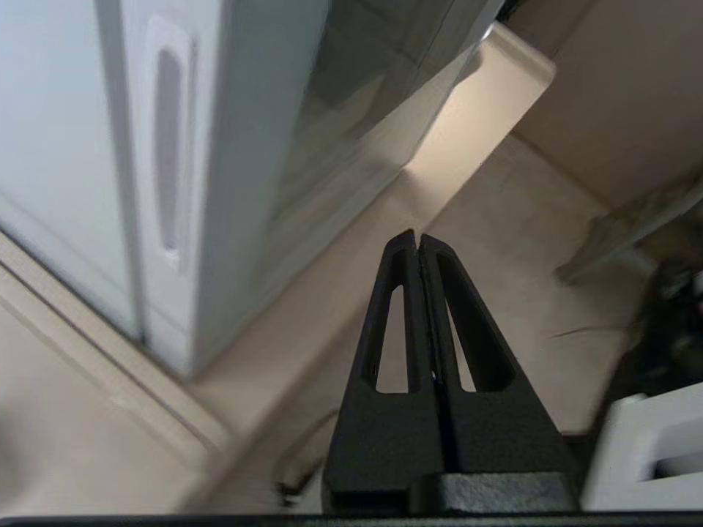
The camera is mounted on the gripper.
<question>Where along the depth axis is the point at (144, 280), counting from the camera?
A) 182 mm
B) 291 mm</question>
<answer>B)</answer>
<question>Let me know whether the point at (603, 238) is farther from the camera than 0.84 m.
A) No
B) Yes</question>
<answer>B)</answer>
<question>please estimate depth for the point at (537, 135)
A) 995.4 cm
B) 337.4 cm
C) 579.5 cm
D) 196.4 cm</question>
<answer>D)</answer>
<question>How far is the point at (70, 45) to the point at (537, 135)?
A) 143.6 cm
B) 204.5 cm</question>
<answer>B)</answer>
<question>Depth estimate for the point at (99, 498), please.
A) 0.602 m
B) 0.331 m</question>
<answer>B)</answer>
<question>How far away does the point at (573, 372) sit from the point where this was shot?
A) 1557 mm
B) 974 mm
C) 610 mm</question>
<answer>A)</answer>
